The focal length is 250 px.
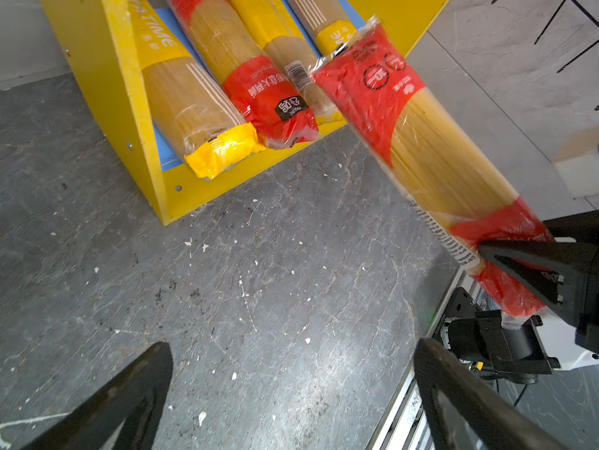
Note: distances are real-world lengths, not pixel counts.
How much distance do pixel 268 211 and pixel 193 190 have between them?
12.5cm

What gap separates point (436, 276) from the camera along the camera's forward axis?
1.719 feet

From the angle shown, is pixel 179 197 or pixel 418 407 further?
pixel 418 407

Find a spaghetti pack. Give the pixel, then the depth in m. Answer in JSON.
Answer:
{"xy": [441, 167], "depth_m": 0.213}

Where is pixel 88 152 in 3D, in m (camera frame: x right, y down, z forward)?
(-0.313, -0.100, 0.361)

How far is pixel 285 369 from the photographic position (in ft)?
1.192

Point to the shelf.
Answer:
[118, 98]

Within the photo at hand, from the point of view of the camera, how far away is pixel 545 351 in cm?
34.1

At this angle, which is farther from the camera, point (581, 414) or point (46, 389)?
point (581, 414)

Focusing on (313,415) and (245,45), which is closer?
(245,45)

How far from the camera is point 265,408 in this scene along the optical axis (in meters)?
0.339

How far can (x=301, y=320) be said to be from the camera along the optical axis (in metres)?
0.394

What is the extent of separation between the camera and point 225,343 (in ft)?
1.137

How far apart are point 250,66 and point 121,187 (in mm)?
251

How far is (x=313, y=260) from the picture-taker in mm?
437

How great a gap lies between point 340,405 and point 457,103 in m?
0.592

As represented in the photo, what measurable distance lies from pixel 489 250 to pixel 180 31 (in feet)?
1.367

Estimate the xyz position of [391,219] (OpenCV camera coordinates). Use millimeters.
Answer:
(192, -12, 533)

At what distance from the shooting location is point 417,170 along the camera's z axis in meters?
0.222
